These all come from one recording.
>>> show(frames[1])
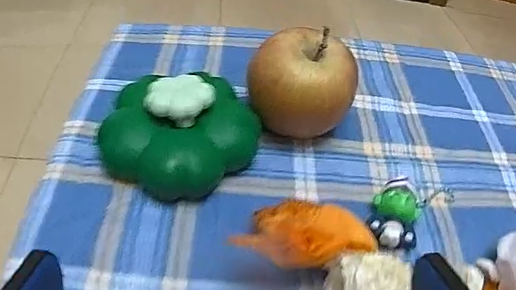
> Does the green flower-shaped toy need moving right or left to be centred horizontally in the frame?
Right.
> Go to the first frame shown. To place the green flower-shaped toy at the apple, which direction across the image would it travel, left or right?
Right.
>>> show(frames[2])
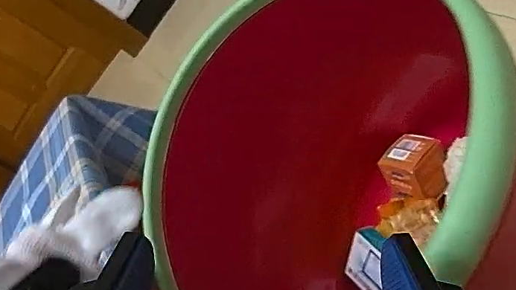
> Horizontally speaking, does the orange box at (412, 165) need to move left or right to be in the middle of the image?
Left.
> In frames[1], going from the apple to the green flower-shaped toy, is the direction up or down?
Down.
